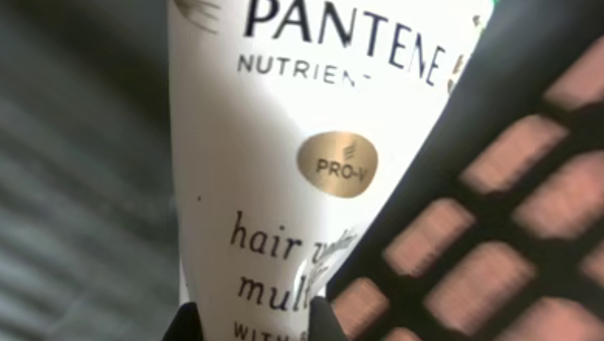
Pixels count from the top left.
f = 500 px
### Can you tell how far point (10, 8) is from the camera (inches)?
About 4.9 in from the camera.

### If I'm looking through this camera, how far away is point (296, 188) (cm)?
It's roughly 7.0 cm from the lens.

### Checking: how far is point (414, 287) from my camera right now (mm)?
It's roughly 161 mm from the lens.

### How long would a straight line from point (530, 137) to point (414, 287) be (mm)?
approx 58 mm

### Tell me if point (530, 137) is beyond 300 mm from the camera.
Nope

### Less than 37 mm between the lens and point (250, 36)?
Nope

